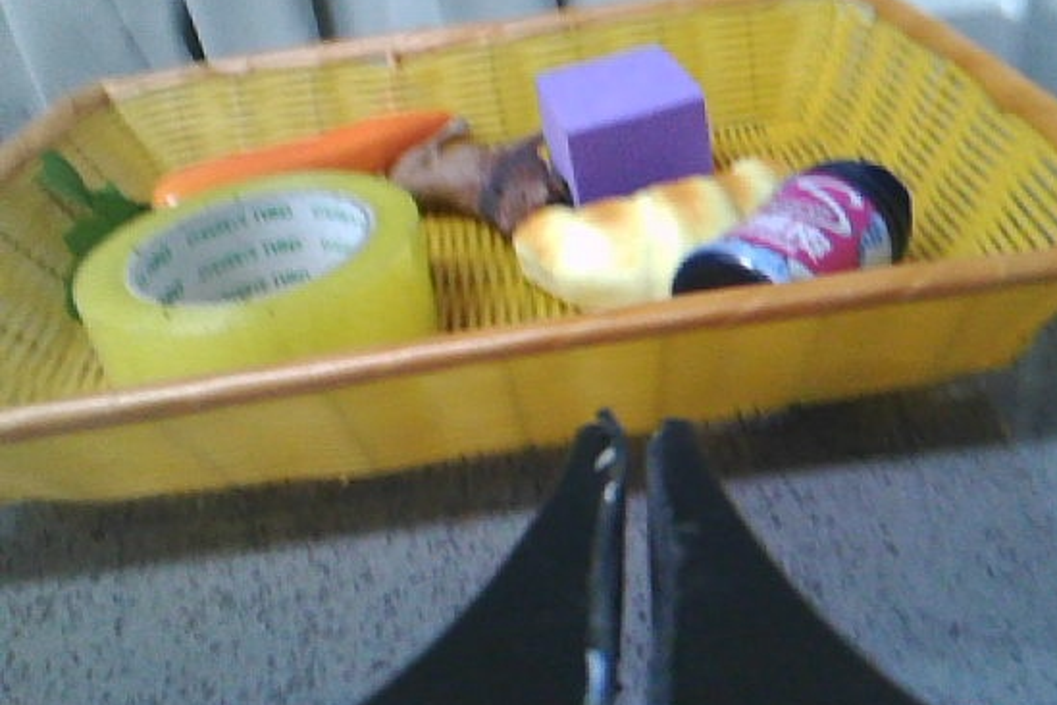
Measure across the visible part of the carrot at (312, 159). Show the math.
Real size ~ 12.7 cm
Edges: (152, 195), (438, 131)
Size in the image = sqrt((438 - 152)**2 + (195 - 131)**2) = 293 px
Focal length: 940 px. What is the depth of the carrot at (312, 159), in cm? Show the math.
Distance from the camera = focal length * real size / size in the image = 940 * 12.7 / 293 = 40.7 cm
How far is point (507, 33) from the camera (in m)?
0.475
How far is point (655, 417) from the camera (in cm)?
28.1
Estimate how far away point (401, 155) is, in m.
0.447
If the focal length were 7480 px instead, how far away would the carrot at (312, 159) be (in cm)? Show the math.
Distance from the camera = focal length * real size / size in the image = 7480 * 12.7 / 293 = 324.2 cm
